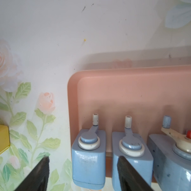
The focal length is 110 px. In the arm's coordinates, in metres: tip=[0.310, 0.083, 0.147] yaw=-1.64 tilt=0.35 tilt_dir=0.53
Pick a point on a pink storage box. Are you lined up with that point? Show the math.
Pink storage box: pixel (148, 92)
Where the gripper would land: (96, 116)
Gap right in the picture ~ 0.094 m
Gap up in the picture ~ 0.045 m
Picture right, in the arm's axes = (cos(yaw), sin(yaw)) = (cos(-1.64), sin(-1.64)) = (-0.069, -0.998)
Picture up, in the arm's axes = (-sin(yaw), cos(yaw)) = (0.998, -0.069)
Move = gap right * picture right + gap up * picture up = 0.094 * (-0.069, -0.998) + 0.045 * (0.998, -0.069) = (0.038, -0.097) m
Target = tip + move = (0.310, 0.083) + (0.038, -0.097) = (0.348, -0.014) m
Distance to move = sqrt(0.038**2 + (-0.097)**2) = 0.104 m
Lined up (within 0.02 m)? 0.104 >= 0.02, so no
